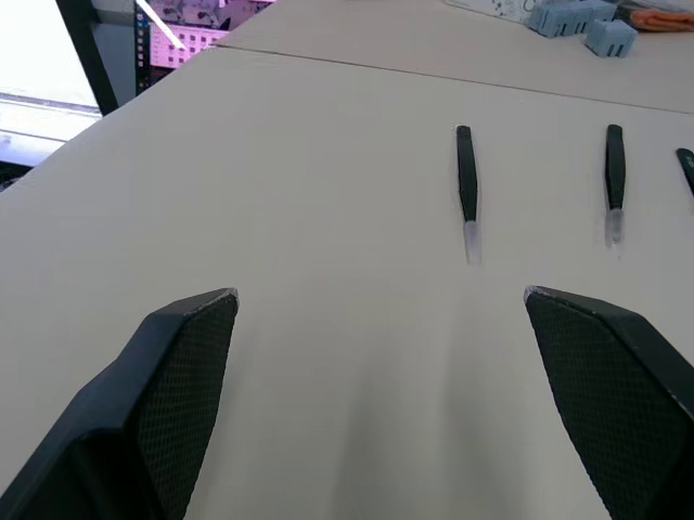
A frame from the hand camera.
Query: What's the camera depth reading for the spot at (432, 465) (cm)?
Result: 12.5
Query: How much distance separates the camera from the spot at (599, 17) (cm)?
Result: 42.3
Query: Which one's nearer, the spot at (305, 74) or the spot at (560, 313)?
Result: spot at (560, 313)
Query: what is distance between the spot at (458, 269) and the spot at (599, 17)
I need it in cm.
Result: 40.0
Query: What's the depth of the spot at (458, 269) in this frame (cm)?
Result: 18.3
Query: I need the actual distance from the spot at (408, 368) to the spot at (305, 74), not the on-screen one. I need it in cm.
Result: 25.9
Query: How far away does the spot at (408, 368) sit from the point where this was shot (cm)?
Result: 14.7
